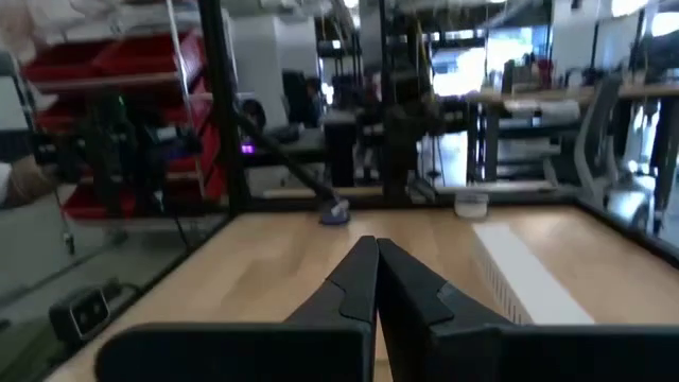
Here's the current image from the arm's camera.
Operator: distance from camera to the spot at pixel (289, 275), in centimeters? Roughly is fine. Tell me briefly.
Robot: Somewhere near 53 cm.
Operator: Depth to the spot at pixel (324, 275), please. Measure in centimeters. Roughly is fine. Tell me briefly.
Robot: 53 cm.
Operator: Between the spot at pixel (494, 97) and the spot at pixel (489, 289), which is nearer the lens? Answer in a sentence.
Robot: The spot at pixel (489, 289) is the nearer one.
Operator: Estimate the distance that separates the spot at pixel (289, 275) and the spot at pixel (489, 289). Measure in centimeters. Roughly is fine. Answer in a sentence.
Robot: It comes to 29 cm.
